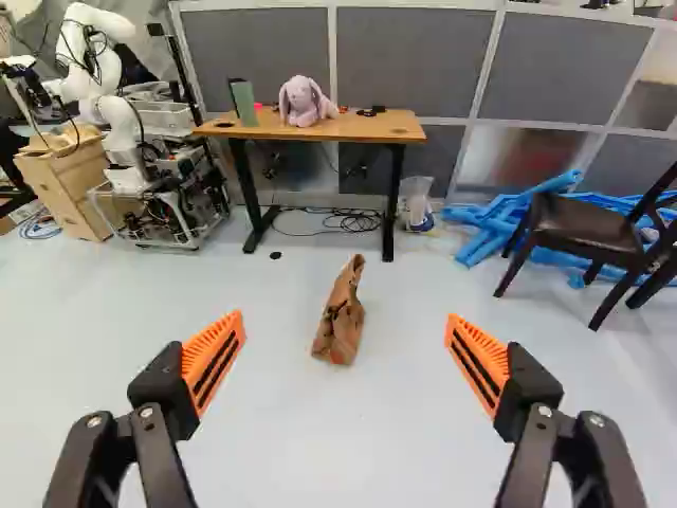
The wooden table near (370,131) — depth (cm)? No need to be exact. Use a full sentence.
Looking through the camera, the wooden table near (370,131) is about 115 centimetres away.
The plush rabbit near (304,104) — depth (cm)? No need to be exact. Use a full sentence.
Looking through the camera, the plush rabbit near (304,104) is about 115 centimetres away.
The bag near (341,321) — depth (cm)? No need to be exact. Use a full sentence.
Looking through the camera, the bag near (341,321) is about 93 centimetres away.
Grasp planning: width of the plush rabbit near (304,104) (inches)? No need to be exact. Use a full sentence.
The breadth of the plush rabbit near (304,104) is about 8 inches.
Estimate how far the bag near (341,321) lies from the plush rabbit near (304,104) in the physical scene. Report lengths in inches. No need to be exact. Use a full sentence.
The 3D distance between the plush rabbit near (304,104) and the bag near (341,321) comes to 38 inches.
